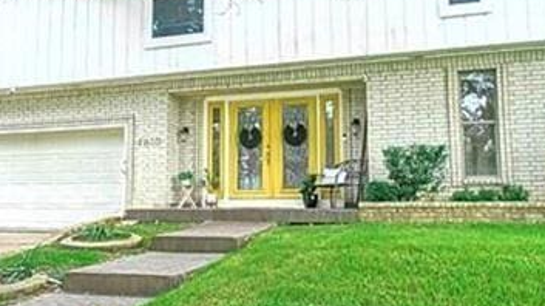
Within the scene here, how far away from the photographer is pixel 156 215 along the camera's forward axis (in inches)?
465

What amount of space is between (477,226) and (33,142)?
9.44m

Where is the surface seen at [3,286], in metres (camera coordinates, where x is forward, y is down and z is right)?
(6.48, 1.32, -2.64)

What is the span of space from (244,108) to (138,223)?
3288 mm

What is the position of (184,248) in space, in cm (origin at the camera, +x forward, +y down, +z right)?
(851, 119, -111)

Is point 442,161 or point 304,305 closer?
point 304,305

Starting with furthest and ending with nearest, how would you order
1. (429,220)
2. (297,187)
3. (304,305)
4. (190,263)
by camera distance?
(297,187) > (429,220) > (190,263) > (304,305)

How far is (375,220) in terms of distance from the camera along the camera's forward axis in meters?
10.9

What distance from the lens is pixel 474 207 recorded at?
35.4 ft

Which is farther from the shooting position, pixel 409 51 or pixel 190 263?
pixel 409 51

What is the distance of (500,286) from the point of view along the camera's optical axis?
515cm

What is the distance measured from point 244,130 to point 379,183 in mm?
3010

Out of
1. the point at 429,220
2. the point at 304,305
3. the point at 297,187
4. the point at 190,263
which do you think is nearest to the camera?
the point at 304,305

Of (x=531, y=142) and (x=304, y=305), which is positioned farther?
(x=531, y=142)

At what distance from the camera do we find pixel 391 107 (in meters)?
12.2

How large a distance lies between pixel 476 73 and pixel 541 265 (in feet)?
22.3

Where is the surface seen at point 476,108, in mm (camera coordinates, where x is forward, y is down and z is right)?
(11996, -754, 3420)

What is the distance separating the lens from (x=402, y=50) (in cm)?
1182

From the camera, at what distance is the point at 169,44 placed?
13.0m

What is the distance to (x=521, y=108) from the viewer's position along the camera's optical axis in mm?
11684

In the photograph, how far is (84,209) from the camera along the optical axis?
13916 millimetres

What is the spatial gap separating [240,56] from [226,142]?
1.83 metres

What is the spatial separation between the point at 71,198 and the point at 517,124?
8.68 meters
